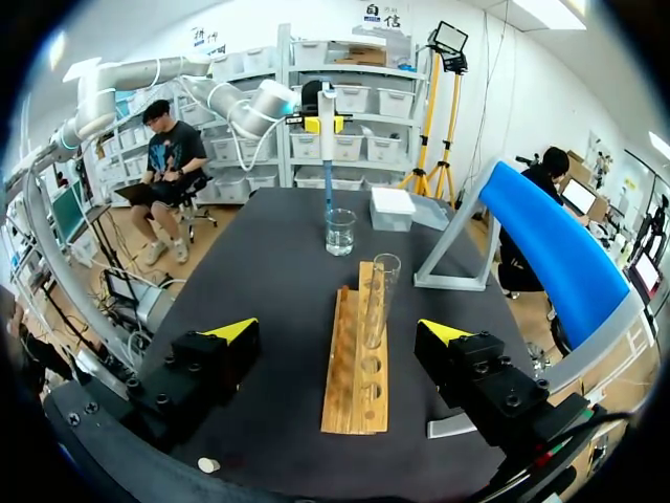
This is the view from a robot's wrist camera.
Q1. Find the depth of the surface at column 378, row 87. In m, please.
A1. It's 1.70 m away.

Q2. What is the depth value of the surface at column 411, row 113? In m, please.
A2. About 1.62 m from the camera.

Q3. How far is the surface at column 399, row 407 from where the picture was taken? In m, please.
A3. Depth: 0.23 m.

Q4. Pick the nearer of the surface at column 198, row 369 and the surface at column 418, row 416.
A4. The surface at column 198, row 369 is the nearer one.

Q5. Now determine: the surface at column 424, row 138 or the surface at column 360, row 186, which is farther from the camera?
A5. The surface at column 360, row 186, it's more distant.

Q6. How far apart are the surface at column 360, row 186 and the surface at column 411, row 113 in real space, point to point? In m, please.
A6. 0.85 m

